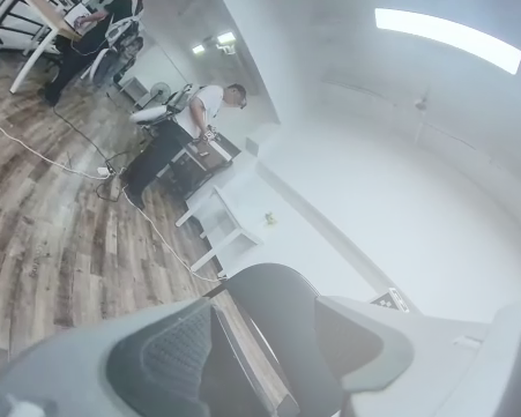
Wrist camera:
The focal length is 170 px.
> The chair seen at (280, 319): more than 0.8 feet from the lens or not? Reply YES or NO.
YES
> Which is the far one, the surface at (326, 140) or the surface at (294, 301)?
the surface at (326, 140)
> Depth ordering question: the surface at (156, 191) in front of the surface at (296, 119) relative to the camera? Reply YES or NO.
YES
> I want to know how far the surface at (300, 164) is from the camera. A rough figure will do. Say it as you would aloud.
eight feet
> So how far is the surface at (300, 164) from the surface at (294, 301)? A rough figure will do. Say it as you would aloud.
eight feet
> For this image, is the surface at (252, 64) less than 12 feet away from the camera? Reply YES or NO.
YES
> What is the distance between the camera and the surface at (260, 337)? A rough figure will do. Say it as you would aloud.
six feet
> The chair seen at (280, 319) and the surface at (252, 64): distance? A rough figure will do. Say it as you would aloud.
nine feet
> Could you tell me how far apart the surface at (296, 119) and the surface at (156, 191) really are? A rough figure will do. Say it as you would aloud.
nine feet
